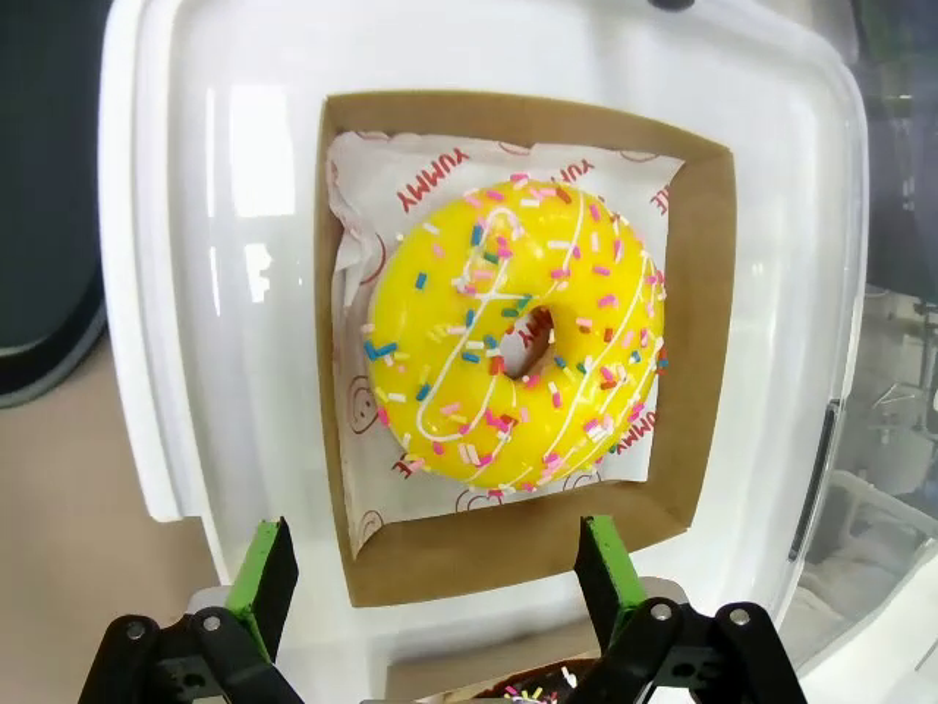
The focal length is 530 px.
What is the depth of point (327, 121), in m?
0.119
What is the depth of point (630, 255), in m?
0.140
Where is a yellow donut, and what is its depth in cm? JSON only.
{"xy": [522, 245], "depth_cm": 12.7}
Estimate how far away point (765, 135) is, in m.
0.195
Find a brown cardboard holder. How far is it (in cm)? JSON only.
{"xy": [500, 546], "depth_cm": 17.3}
